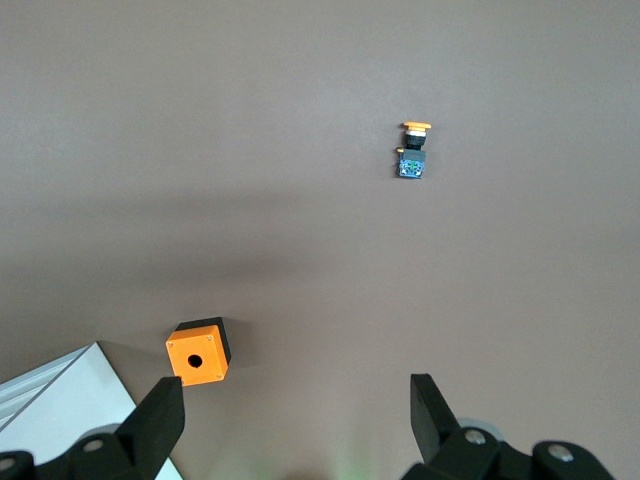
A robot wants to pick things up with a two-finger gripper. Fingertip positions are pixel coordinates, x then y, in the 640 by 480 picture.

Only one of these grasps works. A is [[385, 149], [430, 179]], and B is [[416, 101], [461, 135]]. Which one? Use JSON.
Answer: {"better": "A", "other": "misses"}

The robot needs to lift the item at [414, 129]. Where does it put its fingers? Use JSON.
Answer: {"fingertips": [[392, 147], [428, 153]]}

